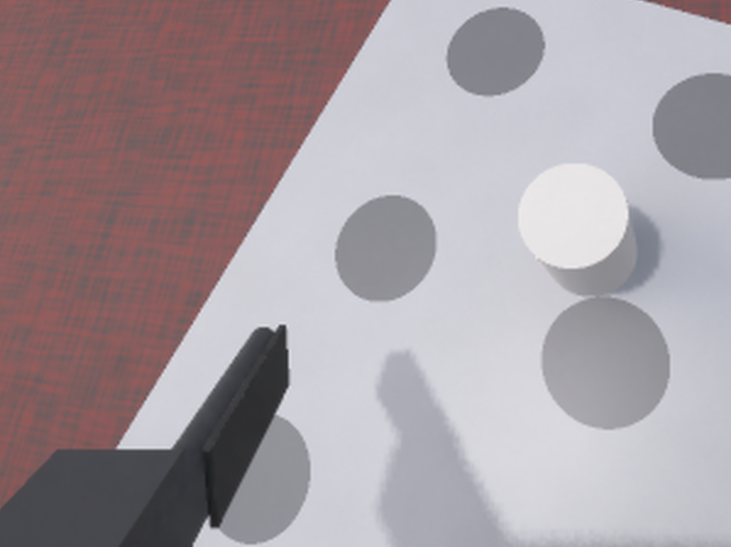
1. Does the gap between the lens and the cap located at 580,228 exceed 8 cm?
yes
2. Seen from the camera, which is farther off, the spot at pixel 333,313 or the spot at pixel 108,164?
the spot at pixel 108,164
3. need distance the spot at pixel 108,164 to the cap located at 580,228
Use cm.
~14.5 cm
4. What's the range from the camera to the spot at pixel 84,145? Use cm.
~21.3 cm
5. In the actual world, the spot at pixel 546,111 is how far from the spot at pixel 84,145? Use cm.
~13.8 cm
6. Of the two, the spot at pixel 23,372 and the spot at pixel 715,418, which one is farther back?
the spot at pixel 23,372
